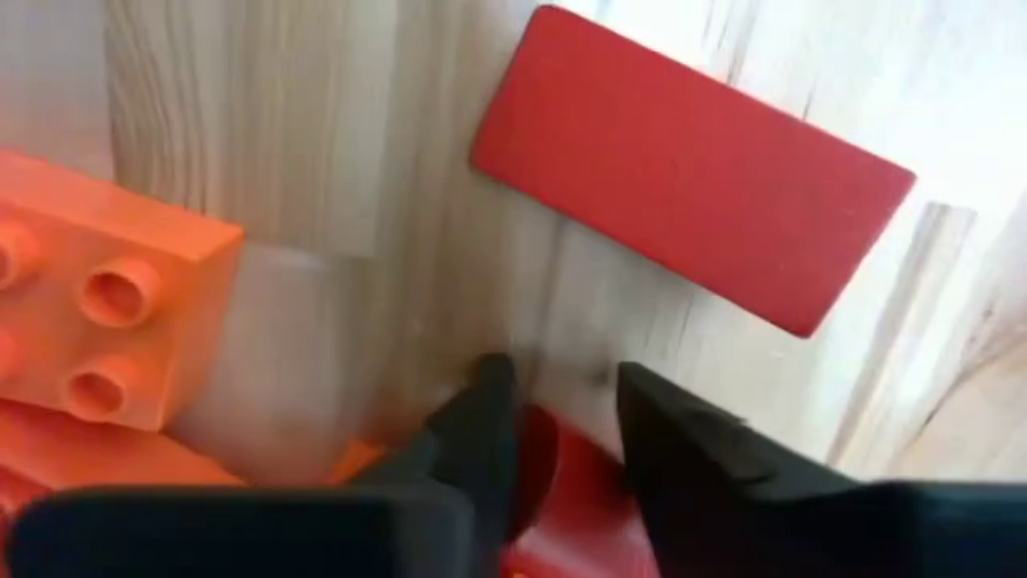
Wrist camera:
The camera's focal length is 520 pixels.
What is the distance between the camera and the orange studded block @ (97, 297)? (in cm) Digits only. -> 7.1
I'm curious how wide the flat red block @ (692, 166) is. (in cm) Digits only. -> 2.8
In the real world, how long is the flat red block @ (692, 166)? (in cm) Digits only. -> 6.3
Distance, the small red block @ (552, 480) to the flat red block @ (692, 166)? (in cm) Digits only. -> 5.5
